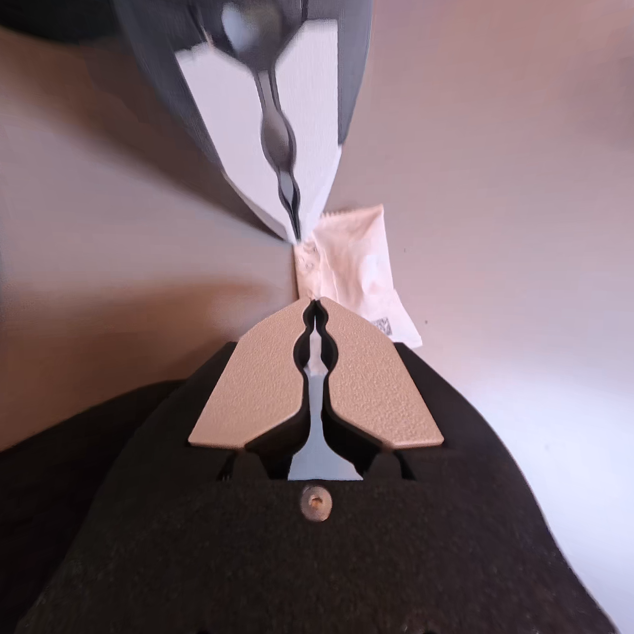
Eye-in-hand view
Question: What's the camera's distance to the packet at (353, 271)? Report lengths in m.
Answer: 0.171m

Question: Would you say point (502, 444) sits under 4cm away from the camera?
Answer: No

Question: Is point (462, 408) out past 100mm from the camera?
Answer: No

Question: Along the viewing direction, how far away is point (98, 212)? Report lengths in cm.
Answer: 16.6cm

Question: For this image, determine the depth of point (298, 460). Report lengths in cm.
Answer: 15.2cm

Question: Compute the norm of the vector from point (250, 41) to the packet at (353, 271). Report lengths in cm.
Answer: 11.8cm

